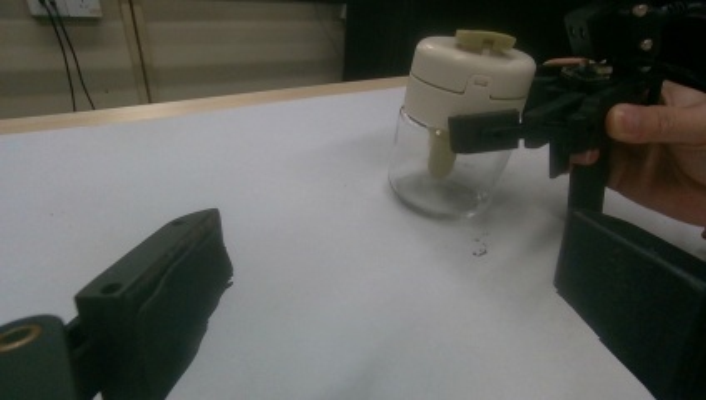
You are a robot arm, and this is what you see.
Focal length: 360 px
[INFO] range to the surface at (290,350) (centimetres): 16.9
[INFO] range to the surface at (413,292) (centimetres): 20.9
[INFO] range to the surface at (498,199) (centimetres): 30.8
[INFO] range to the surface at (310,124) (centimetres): 39.2
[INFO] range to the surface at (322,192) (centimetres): 28.4
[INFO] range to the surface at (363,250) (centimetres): 23.3
